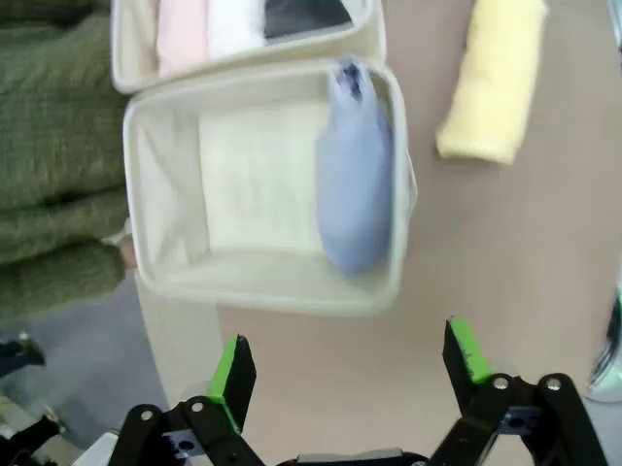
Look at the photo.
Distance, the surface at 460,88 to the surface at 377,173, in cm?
14.4cm

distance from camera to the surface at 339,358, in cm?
48.9cm

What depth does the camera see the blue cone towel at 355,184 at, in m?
0.297m

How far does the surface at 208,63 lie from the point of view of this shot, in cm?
29.3cm

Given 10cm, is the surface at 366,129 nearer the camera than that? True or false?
false

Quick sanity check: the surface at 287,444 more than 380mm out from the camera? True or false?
true

